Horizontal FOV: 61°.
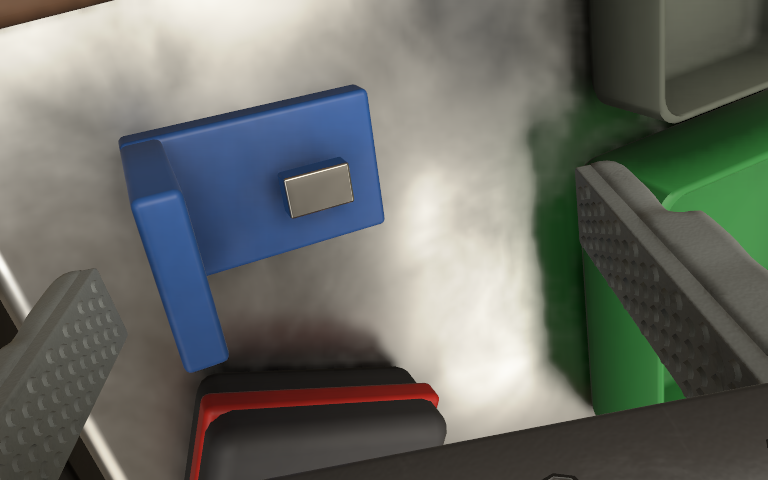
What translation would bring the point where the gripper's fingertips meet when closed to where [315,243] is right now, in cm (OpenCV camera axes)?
(-1.6, -0.2, 9.0)

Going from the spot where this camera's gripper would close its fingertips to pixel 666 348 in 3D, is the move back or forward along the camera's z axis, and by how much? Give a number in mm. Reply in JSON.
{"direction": "back", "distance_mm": 41}

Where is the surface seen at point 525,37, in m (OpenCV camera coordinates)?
(0.053, -0.076, 0.244)

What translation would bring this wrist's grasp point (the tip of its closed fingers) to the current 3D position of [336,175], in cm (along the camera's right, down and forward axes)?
(-0.5, -2.4, 5.4)

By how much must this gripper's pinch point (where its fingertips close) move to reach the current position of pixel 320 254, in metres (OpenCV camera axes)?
(-0.014, 0.002, 0.092)

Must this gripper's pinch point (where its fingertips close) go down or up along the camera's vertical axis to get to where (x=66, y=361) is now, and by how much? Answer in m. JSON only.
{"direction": "down", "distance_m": 0.021}

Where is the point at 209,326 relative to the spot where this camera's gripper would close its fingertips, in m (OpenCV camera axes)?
(-0.035, 0.019, 0.014)

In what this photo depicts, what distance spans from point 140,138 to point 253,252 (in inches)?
2.04

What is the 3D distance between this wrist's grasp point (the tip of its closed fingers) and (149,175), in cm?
5.3

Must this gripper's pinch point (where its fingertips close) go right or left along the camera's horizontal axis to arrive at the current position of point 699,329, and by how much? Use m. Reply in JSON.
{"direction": "right", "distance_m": 0.056}

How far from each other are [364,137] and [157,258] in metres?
0.090

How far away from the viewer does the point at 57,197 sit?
0.658 feet

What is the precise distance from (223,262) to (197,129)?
0.150 ft

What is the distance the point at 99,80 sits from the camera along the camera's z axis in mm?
193

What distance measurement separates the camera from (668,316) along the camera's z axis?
4.20 inches

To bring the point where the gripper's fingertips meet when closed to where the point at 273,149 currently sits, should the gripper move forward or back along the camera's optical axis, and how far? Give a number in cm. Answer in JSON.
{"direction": "forward", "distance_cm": 5.7}

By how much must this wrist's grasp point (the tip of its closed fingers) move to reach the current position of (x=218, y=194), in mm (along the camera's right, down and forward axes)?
(-43, -18, 56)

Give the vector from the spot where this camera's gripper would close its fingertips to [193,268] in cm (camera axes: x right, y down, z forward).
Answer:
(-3.7, 0.4, 0.6)

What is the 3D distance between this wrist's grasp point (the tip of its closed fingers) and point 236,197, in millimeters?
72

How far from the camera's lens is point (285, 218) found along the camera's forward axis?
220 millimetres
